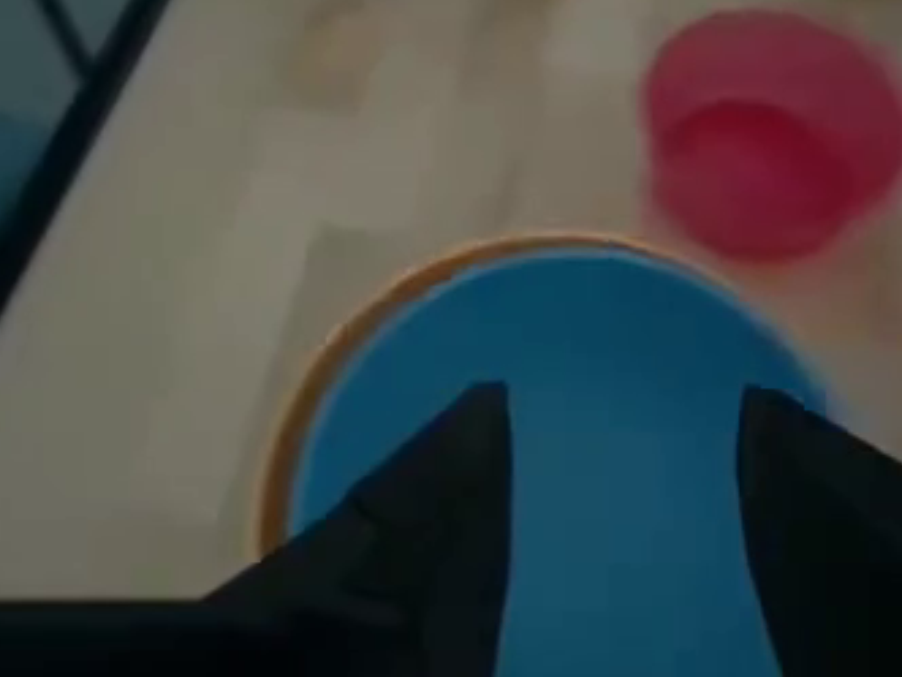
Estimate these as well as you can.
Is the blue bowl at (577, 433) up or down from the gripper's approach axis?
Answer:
down
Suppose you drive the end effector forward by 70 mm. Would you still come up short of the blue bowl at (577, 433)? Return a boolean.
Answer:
true
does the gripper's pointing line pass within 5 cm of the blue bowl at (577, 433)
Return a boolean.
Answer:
false
